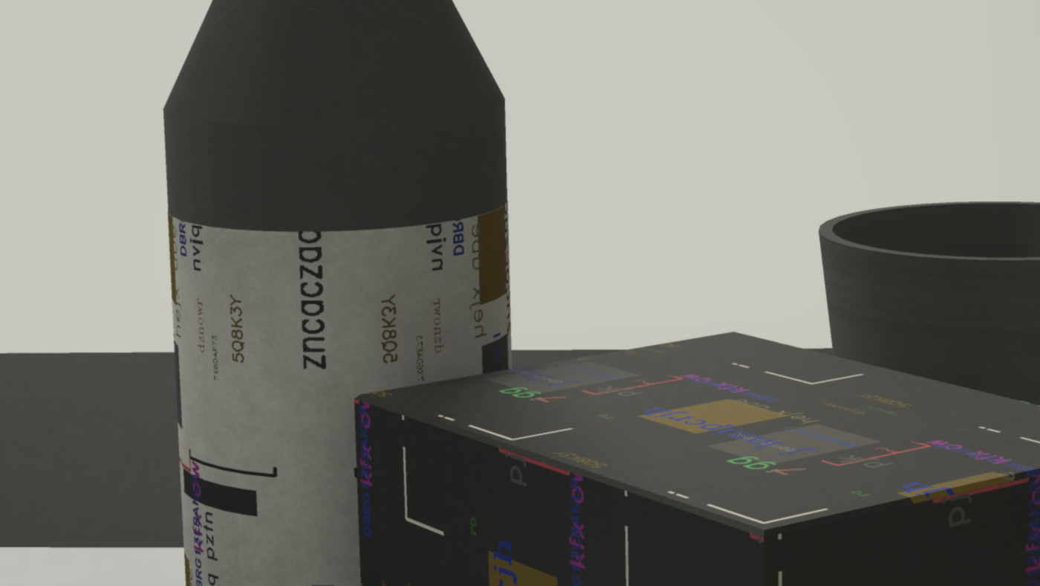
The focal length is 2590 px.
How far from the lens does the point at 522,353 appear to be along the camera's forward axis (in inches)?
197.99

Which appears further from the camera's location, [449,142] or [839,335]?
[839,335]

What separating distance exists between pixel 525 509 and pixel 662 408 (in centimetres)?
3.8

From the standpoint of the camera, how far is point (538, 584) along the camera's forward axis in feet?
1.386

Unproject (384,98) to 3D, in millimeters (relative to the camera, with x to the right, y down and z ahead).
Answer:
(-25, -36, 481)

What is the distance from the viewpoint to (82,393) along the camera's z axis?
15.648 ft

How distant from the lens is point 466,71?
495 millimetres

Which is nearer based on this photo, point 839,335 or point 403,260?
point 403,260

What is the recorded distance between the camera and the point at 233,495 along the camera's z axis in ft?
1.632

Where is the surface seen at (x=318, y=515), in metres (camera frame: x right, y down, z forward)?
(-0.038, 0.042, 0.492)

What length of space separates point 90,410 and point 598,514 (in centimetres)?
430.7

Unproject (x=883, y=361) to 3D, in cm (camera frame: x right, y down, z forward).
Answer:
(7.8, 1.5, 55.5)

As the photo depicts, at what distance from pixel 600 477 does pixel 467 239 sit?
0.100m

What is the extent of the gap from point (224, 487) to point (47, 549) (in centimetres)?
23.3

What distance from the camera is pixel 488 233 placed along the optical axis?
0.500 metres

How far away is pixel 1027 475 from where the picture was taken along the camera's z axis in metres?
0.401

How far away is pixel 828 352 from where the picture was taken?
195.98 inches

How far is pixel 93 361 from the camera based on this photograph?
5046 mm

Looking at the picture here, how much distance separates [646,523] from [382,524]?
80 millimetres

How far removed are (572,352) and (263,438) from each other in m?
4.537

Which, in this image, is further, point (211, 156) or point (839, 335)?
point (839, 335)
